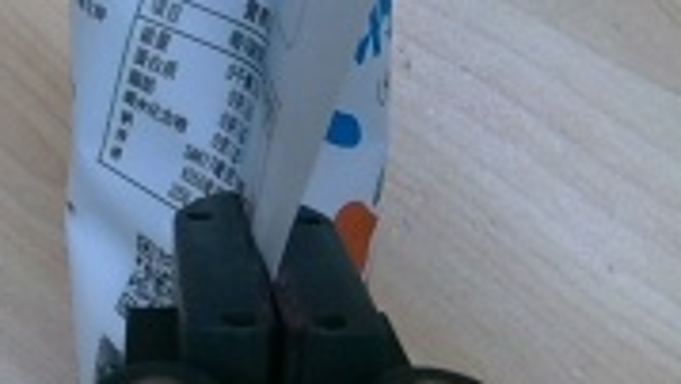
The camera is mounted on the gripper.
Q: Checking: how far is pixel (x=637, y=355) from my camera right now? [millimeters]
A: 230 millimeters.
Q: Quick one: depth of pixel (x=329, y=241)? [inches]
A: 4.0 inches.
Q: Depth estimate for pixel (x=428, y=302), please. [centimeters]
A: 21.9 centimeters.
